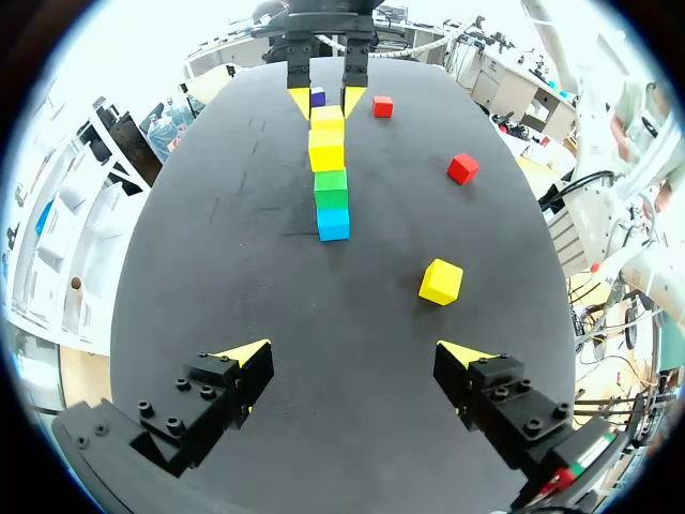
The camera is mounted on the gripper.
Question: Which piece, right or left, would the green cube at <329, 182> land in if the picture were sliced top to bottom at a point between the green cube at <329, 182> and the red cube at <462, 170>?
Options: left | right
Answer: left

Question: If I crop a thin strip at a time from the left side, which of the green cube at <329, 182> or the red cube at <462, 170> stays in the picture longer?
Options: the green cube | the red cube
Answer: the red cube

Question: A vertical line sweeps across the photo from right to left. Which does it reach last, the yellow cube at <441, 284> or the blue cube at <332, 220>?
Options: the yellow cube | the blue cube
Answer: the blue cube

